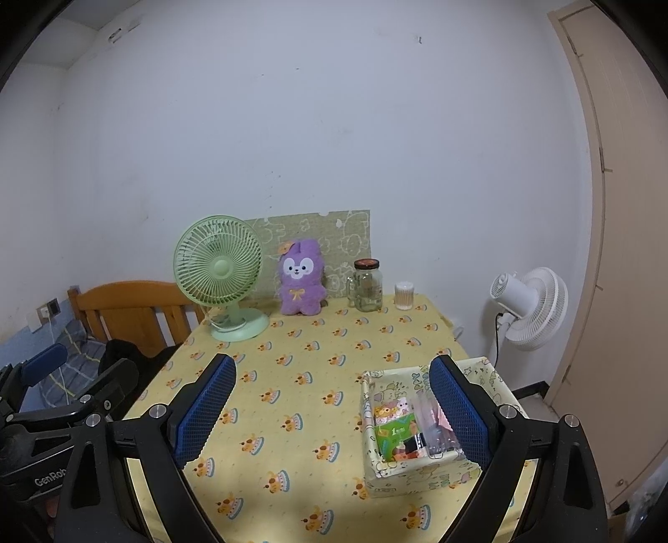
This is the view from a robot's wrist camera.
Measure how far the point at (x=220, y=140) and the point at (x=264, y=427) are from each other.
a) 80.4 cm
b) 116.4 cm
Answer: a
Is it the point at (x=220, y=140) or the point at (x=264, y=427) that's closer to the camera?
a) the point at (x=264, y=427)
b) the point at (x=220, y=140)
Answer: a
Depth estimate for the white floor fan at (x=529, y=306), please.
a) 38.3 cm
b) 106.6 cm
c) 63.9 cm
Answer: c
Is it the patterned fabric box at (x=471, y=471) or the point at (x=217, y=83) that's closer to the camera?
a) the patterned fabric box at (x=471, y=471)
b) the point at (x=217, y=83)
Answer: a
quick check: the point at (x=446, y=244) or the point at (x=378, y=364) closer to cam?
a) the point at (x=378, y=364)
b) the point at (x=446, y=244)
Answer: a
